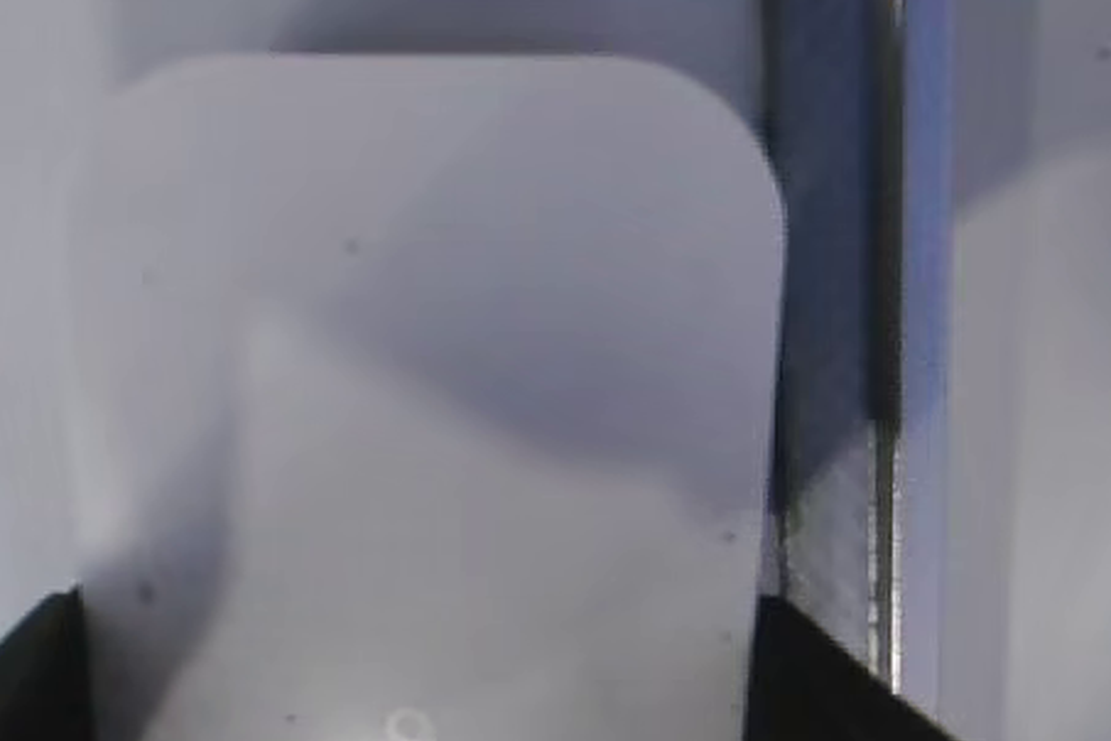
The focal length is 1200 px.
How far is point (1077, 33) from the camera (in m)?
0.132
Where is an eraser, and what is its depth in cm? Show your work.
Pixel: (432, 509)
Edge pixels: (82, 550), (759, 550)
Apparent size = 759 − 82 = 677 px
True size ≈ 6.0 cm
Depth = focal length × true size / apparent size = 1200 × 6.0 / 677 = 10.6 cm
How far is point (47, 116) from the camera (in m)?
0.147
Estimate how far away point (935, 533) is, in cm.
15.6
